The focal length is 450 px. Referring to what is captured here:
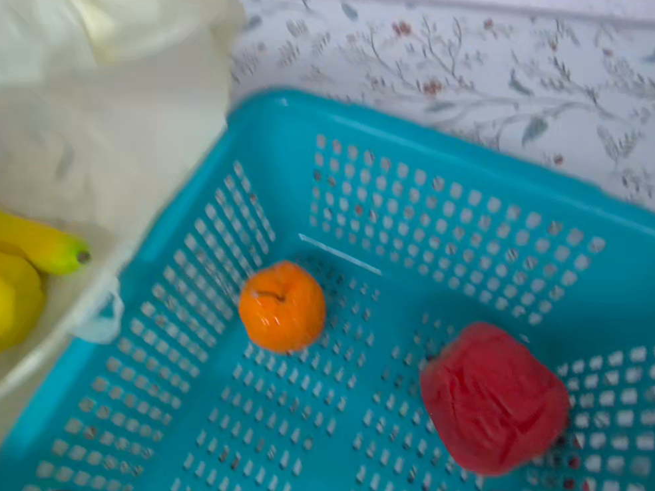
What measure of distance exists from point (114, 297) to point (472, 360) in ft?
0.612

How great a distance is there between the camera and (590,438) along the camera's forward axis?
24.6 cm

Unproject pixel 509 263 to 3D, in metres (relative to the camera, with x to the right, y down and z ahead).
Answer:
(0.107, 0.011, 0.283)

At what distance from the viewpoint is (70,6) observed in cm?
13.7

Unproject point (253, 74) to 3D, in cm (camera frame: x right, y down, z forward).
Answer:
(-7.5, -15.7, 43.9)

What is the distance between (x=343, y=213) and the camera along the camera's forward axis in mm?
314

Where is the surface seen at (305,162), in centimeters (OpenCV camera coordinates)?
(-1.6, -5.1, 29.5)

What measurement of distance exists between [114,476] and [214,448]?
0.209 ft

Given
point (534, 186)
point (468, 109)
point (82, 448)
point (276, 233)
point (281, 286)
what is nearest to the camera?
point (82, 448)

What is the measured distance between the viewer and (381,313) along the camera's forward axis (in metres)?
0.321

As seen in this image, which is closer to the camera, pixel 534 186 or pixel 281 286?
pixel 534 186

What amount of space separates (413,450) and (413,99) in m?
0.281

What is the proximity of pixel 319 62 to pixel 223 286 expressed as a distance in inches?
10.04

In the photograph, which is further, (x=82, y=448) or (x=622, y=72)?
(x=622, y=72)

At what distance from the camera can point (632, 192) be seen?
1.219ft

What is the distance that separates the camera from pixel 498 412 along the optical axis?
23.4cm

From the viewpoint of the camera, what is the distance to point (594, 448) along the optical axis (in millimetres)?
241

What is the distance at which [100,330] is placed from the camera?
0.200 metres

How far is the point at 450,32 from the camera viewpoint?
46.3cm

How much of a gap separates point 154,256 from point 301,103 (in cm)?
12.2

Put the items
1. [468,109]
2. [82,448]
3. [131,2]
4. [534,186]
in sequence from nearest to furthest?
1. [131,2]
2. [82,448]
3. [534,186]
4. [468,109]

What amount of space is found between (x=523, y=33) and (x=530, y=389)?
35.0 cm

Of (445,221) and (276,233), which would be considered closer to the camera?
(445,221)
